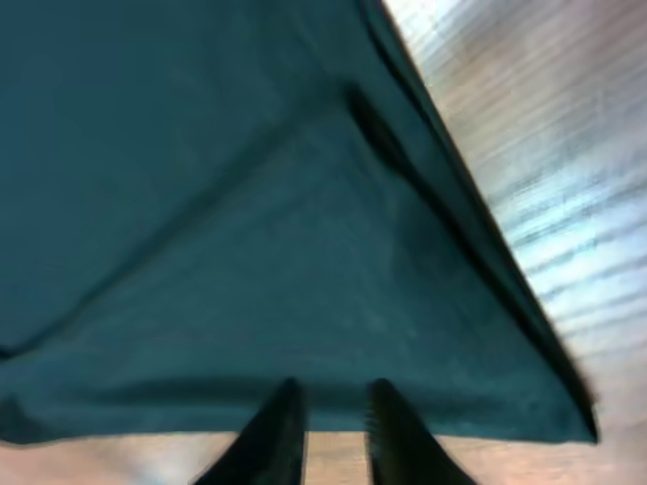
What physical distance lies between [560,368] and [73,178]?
21.0 centimetres

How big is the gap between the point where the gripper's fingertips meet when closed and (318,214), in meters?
0.071

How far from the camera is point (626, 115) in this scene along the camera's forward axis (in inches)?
3.81

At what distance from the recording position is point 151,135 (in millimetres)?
158

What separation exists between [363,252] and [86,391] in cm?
31.6

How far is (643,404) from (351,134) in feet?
0.448

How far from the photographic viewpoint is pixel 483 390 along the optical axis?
17.3cm

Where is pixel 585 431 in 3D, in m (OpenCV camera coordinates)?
(0.101, 0.073, 0.164)

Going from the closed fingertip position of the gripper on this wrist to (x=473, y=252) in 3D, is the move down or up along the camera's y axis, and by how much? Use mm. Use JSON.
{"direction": "up", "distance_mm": 31}

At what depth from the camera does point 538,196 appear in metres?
0.117

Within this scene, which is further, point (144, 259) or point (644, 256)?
point (144, 259)

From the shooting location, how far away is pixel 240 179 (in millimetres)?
154

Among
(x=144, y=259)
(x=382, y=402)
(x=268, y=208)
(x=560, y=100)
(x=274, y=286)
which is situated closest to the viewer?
(x=382, y=402)

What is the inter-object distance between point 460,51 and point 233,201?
0.094m

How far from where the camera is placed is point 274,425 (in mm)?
69

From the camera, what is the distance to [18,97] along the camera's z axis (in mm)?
174

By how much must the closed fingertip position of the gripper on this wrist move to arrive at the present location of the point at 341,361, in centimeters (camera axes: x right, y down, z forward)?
(0.6, 2.0, 10.5)

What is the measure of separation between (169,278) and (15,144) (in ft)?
0.287

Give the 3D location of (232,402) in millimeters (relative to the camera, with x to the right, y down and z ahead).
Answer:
(-56, 98, 270)

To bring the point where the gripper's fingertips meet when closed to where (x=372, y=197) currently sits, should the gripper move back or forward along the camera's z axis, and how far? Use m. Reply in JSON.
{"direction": "forward", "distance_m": 0.042}

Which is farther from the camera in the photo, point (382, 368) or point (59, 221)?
point (59, 221)

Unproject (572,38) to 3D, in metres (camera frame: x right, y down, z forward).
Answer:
(0.054, -0.044, 0.092)

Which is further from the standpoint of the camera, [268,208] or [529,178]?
[268,208]

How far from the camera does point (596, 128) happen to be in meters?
0.101

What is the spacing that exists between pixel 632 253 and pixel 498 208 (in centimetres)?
3.8

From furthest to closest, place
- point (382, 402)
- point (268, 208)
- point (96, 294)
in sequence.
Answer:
point (96, 294) → point (268, 208) → point (382, 402)

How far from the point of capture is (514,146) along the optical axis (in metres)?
0.111
